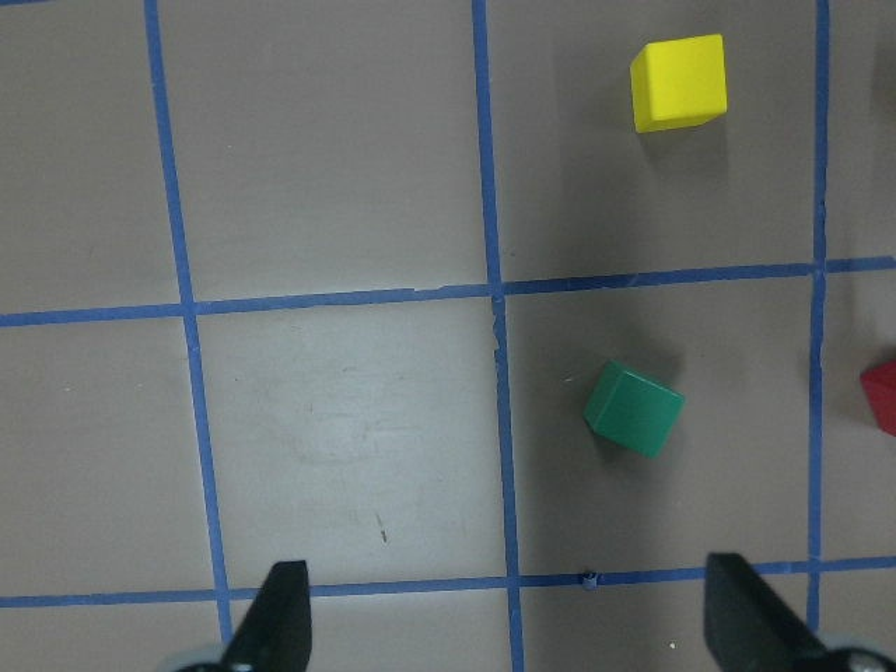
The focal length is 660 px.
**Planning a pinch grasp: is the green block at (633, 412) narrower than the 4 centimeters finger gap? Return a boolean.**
False

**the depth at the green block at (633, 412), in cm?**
47.4 centimeters

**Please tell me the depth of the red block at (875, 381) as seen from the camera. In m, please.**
0.496 meters

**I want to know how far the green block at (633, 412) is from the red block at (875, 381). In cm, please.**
19.3 centimeters

